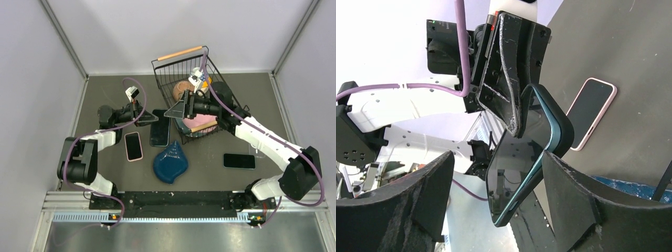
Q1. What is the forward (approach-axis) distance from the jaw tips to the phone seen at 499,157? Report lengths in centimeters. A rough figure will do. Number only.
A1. 4

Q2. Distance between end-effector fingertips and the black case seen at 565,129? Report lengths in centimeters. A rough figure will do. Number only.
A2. 5

